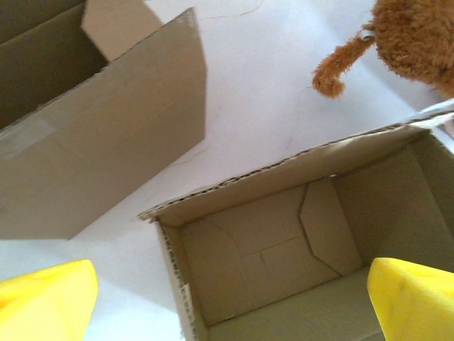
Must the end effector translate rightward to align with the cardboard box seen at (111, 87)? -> no
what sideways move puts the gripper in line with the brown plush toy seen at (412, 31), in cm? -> right by 17.1 centimetres
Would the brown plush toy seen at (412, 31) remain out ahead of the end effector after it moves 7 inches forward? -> yes
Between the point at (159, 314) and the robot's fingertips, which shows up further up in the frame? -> the robot's fingertips
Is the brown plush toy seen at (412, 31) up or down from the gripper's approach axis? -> up
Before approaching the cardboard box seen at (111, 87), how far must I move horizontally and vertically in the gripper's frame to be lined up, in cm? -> left by 8.2 centimetres, up by 4.1 centimetres
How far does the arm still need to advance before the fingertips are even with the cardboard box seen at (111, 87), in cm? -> 12.4 centimetres
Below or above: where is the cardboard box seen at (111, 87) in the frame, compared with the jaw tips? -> above
